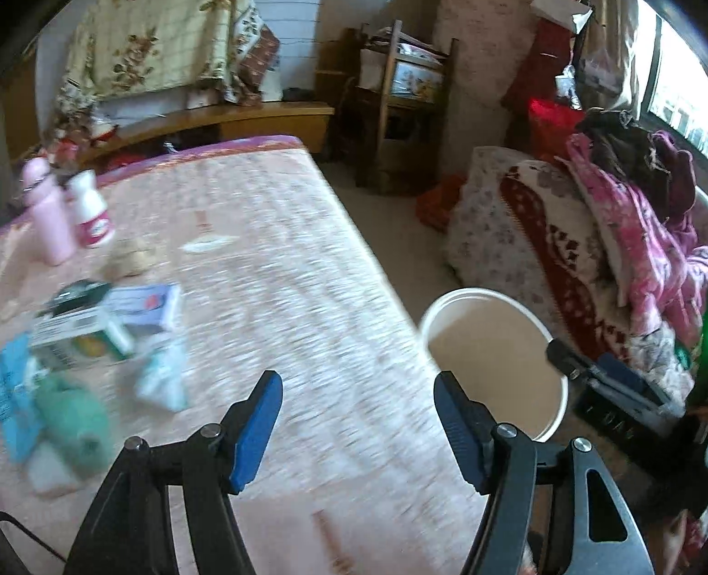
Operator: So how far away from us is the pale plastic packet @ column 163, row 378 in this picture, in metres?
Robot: 0.151 m
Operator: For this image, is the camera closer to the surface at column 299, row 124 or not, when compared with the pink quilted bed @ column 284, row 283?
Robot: no
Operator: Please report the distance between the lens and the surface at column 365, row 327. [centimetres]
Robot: 24.6 cm
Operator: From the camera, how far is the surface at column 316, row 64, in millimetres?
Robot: 1205 mm
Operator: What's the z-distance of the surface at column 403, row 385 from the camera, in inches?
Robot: 8.3 in
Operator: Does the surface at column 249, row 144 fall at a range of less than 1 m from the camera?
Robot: yes
